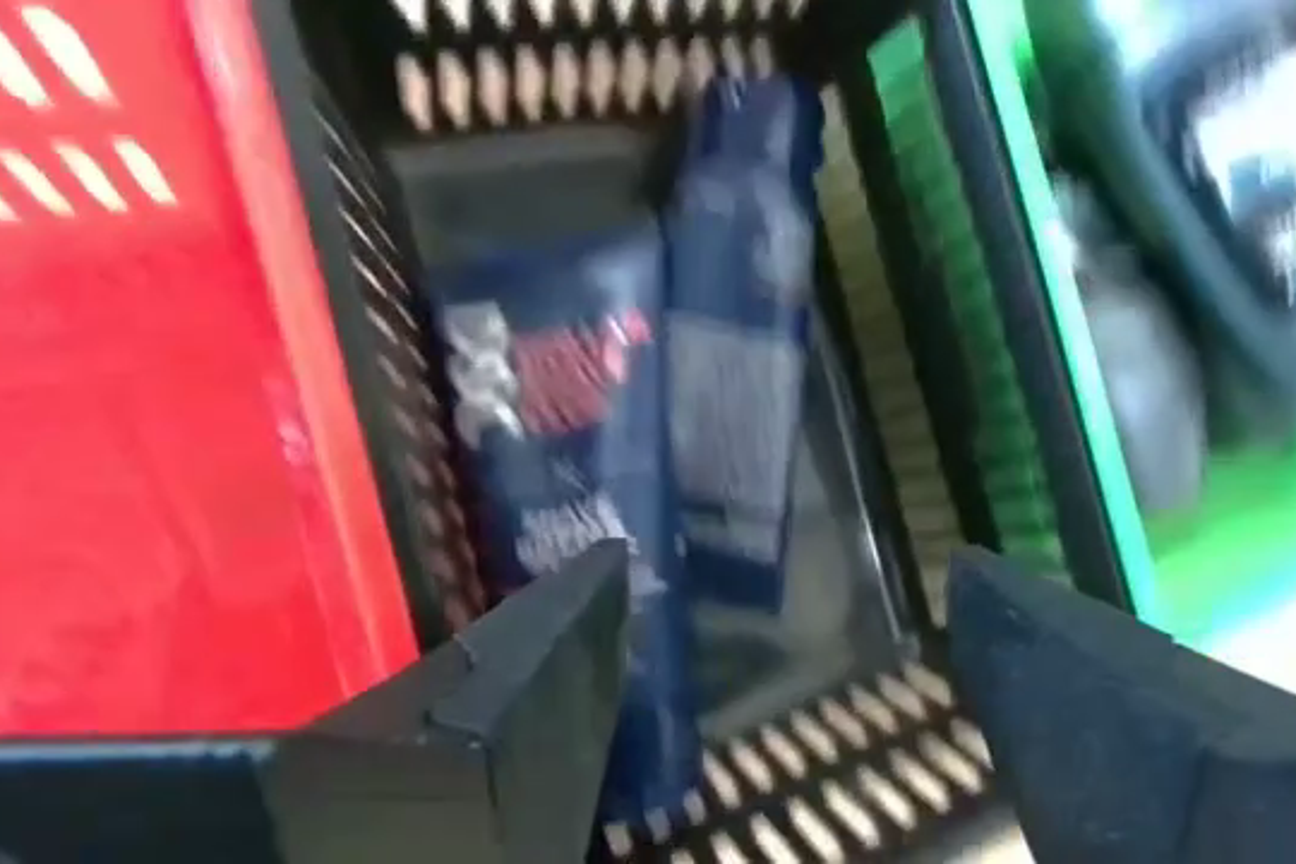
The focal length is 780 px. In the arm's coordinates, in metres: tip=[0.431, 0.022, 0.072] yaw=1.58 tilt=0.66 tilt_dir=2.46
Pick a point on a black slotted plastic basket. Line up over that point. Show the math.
Black slotted plastic basket: at (870, 514)
Spot straight below the gripper: (675, 569)
Gap right in the picture ≈ 0.058 m
Gap up in the picture ≈ 0.011 m
Picture right, in the arm's axes = (cos(yaw), sin(yaw)) = (cos(1.58), sin(1.58)) = (-0.009, 1.000)
Picture up, in the arm's axes = (-sin(yaw), cos(yaw)) = (-1.000, -0.009)
Move = gap right × picture right + gap up × picture up = 0.058 × (-0.009, 1.000) + 0.011 × (-1.000, -0.009) = (-0.012, 0.058) m
Target = tip + move = (0.431, 0.022) + (-0.012, 0.058) = (0.419, 0.080) m
Length of the move = √((-0.012)² + 0.058²) = 0.059 m
Already lined up (within 0.02 m)? 0.059 ≥ 0.02, so no
